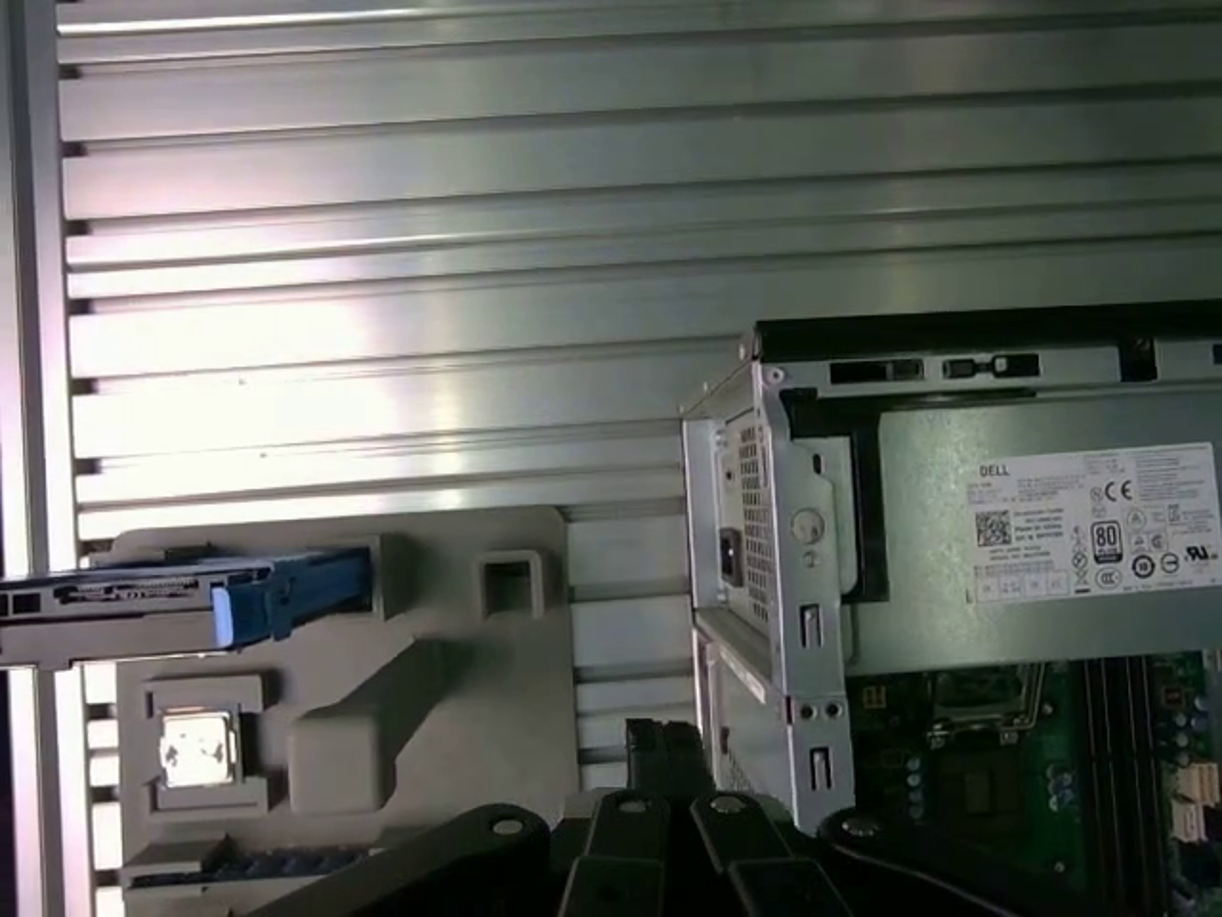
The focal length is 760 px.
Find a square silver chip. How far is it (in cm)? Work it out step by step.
Pixel: (197, 746)
Edges: (159, 750), (237, 746)
Span in the image = √((237 - 159)² + (750 - 746)²) = 78 px
Real span ≈ 3.5 cm
Depth = focal length × real span / span in the image = 760 × 3.5 / 78 = 34.1 cm
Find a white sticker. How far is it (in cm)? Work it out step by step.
Pixel: (1117, 520)
Edges: (1089, 453), (1100, 594)
Span in the image = √((1100 - 1089)² + (594 - 453)²) = 141 px
Real span ≈ 4.2 cm
Depth = focal length × real span / span in the image = 760 × 4.2 / 141 = 22.6 cm
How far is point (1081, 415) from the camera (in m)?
0.221
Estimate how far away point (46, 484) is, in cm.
36.8
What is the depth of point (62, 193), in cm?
37.3
